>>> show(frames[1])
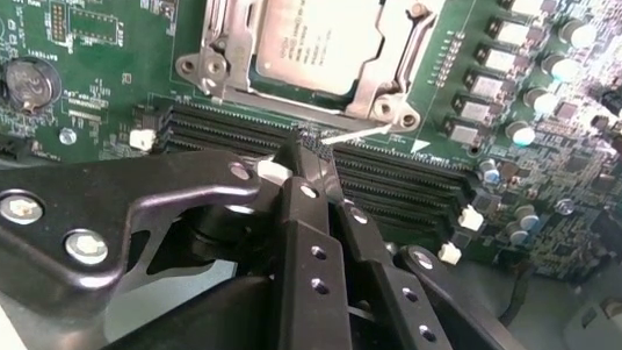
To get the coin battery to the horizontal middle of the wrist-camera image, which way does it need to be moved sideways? right
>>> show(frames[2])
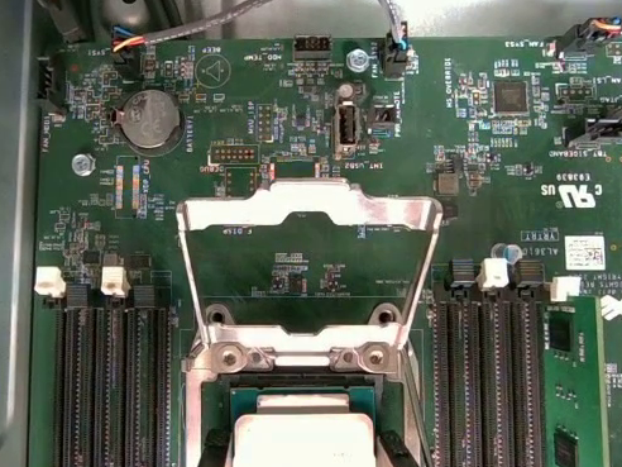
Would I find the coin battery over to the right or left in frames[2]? left
